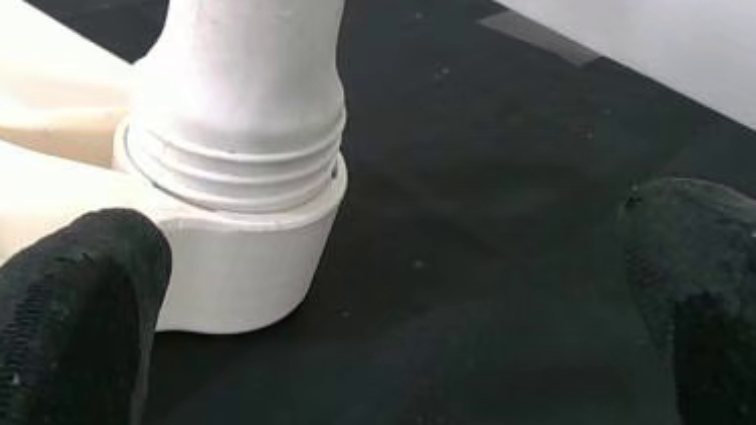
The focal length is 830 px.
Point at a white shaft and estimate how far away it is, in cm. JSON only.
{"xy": [239, 108], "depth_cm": 17.7}
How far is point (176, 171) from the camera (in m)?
0.181
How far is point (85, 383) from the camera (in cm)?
7.3
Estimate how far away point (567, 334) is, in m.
0.236
